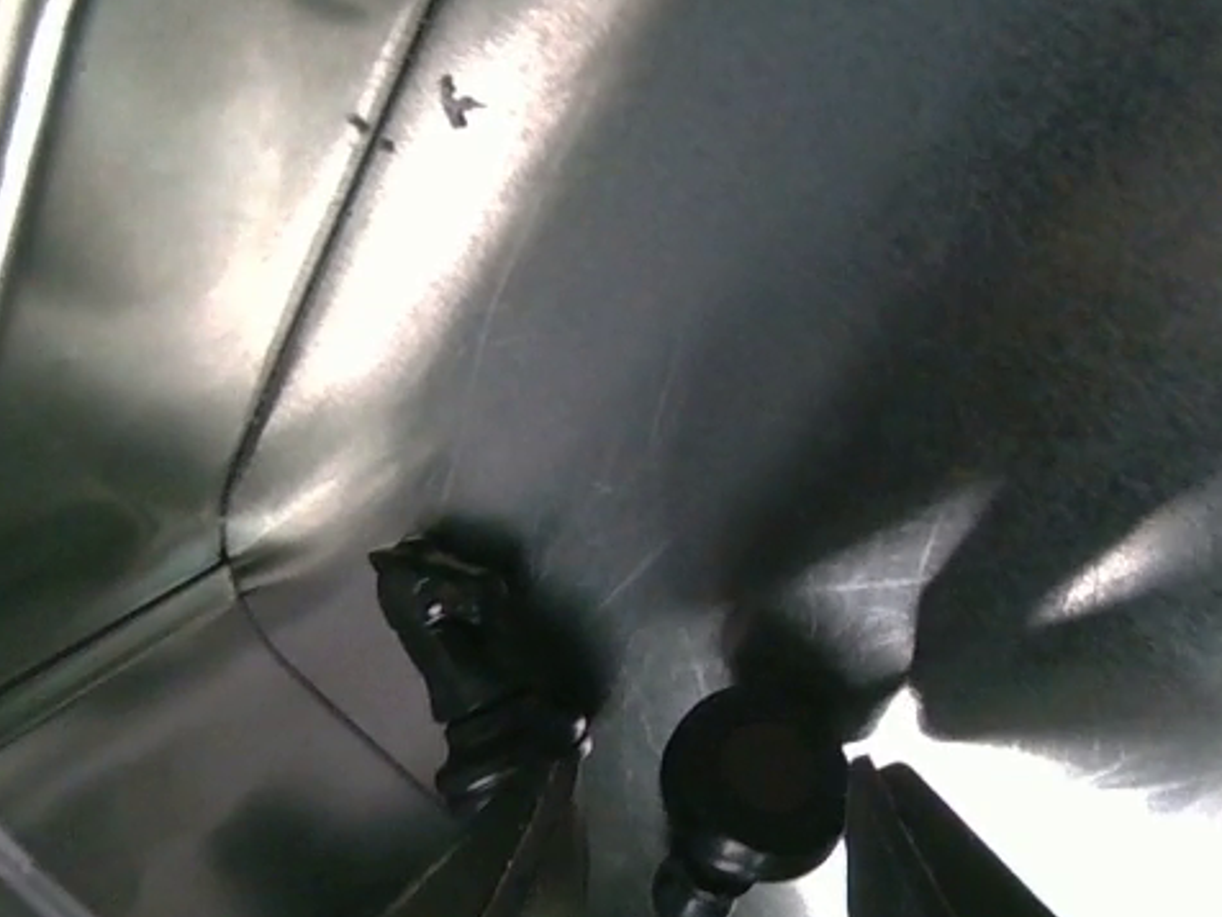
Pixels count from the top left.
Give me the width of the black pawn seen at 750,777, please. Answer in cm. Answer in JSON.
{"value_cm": 1.7}

